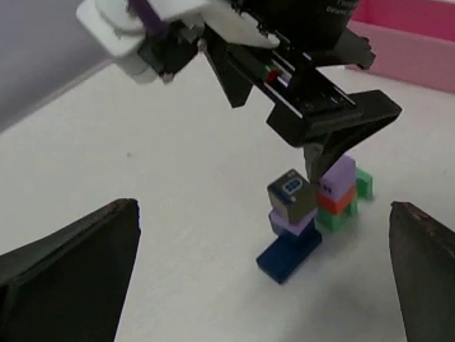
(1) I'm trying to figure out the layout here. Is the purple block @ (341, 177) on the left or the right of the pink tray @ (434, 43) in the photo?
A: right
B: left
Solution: B
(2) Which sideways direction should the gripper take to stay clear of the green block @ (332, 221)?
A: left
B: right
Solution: A
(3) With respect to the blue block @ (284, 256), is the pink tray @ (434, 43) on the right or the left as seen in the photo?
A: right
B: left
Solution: A
